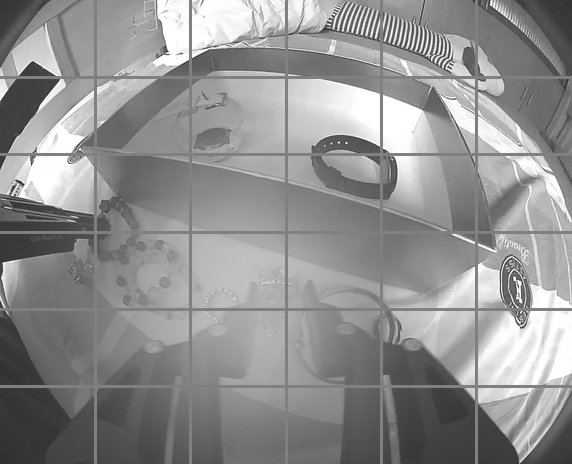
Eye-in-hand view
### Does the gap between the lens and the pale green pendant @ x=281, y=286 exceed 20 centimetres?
No

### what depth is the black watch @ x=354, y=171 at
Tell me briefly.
Estimated at 18.0 centimetres.

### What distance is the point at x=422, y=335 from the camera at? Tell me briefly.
11.5 centimetres or so.

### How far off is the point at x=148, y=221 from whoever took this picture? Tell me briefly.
Approximately 15.7 centimetres.

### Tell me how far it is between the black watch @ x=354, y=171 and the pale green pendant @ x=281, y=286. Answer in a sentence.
I get 11.7 centimetres.

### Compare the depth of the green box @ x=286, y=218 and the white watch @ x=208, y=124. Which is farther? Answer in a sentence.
The white watch is farther.

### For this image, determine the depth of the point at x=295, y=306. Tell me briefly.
Somewhere near 12.8 centimetres.

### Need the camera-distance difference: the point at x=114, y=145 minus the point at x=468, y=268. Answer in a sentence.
The gap is 5.5 centimetres.

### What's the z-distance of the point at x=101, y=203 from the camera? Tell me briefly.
Somewhere near 15.9 centimetres.

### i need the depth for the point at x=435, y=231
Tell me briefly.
Maybe 7.3 centimetres.

